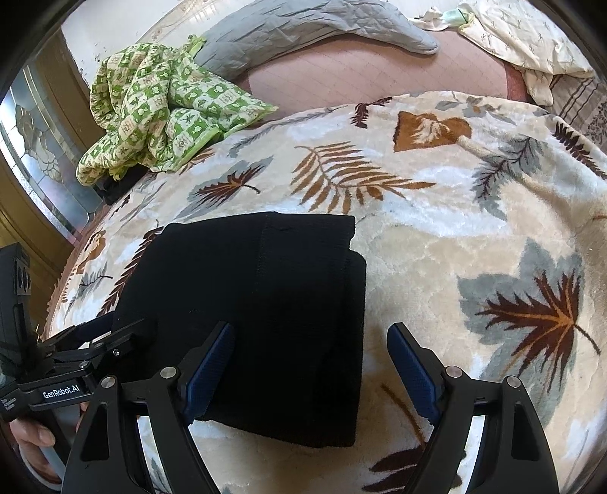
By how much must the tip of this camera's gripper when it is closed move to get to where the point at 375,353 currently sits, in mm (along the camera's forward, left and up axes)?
(0, -39, -18)

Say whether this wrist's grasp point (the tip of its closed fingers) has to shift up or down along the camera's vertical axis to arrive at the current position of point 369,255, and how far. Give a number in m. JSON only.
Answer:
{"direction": "up", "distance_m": 0.041}

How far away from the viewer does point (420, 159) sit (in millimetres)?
229

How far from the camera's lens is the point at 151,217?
0.339m

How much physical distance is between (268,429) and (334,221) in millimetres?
121

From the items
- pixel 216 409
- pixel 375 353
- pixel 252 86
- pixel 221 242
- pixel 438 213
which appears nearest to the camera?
pixel 216 409

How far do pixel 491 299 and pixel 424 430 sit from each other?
0.095 meters

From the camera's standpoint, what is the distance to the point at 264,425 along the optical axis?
0.322 feet

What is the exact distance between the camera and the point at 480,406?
53 millimetres

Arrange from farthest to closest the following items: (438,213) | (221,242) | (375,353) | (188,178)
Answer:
(188,178) > (438,213) > (221,242) > (375,353)

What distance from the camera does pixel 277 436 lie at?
0.315ft

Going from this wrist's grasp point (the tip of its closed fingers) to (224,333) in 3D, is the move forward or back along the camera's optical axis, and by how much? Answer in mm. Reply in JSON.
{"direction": "back", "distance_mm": 26}

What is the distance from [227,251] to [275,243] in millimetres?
35

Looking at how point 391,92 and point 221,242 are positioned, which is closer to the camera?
point 221,242

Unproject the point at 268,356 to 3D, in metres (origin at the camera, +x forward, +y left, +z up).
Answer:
(0.112, 0.021, -0.048)

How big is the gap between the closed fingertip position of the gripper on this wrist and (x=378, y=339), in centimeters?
4.4

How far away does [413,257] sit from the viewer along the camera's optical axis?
0.522ft

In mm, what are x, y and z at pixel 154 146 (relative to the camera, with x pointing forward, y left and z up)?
(435, 385, 286)

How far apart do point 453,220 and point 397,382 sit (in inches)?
5.40

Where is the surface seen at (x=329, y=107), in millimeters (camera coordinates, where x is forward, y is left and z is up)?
(401, -42, 314)

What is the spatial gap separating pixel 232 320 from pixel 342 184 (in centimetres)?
17.7

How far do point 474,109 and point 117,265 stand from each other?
654 mm

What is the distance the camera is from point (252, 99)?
405 mm

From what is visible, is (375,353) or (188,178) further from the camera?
(188,178)

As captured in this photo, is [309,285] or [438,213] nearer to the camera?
[309,285]

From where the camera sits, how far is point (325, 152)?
286mm

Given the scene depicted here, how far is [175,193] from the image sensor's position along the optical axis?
36.3cm
